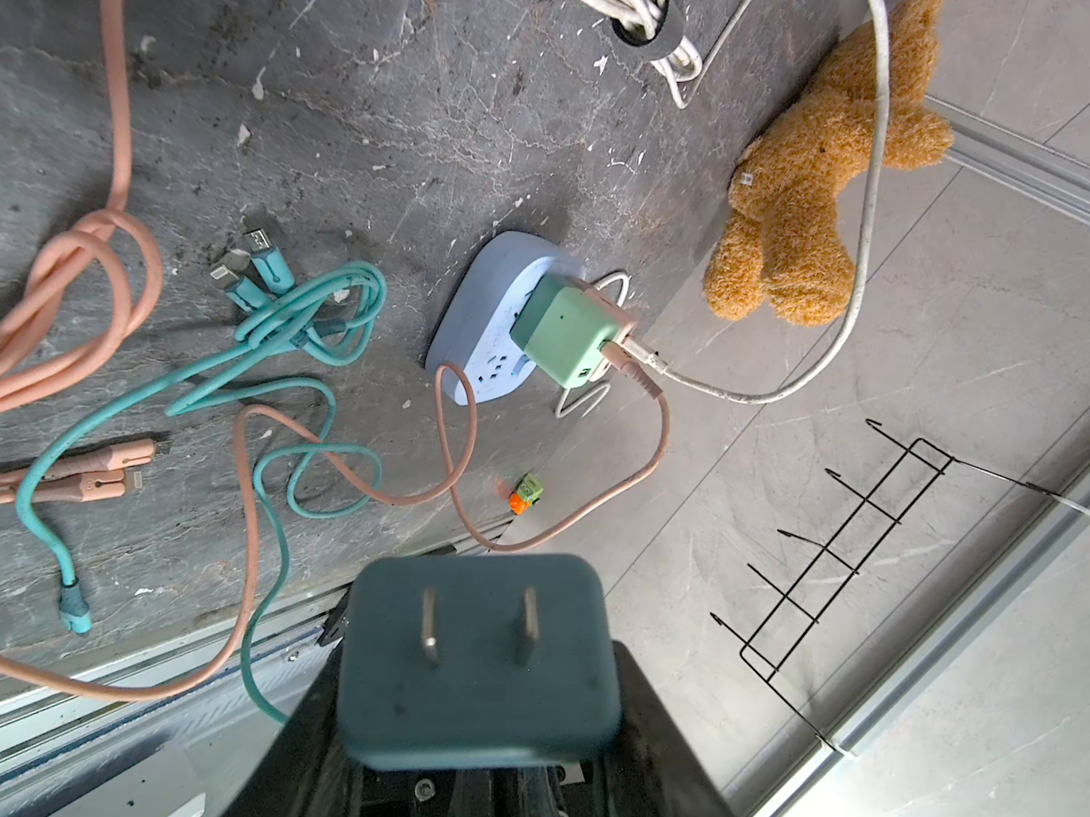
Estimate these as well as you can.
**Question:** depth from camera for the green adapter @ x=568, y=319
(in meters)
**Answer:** 0.261 m

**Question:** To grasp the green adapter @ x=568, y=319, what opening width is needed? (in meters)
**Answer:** 0.049 m

